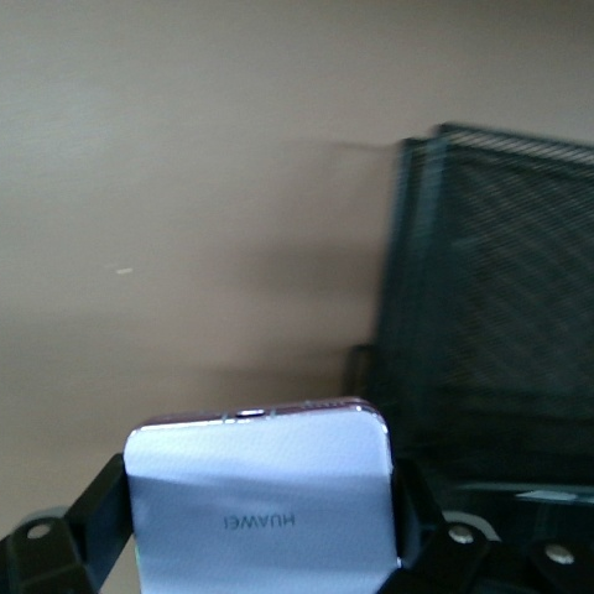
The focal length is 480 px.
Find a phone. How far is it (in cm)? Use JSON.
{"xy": [255, 500], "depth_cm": 13.3}
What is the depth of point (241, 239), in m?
0.304
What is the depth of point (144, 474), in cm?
13.5
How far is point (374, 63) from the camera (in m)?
0.288
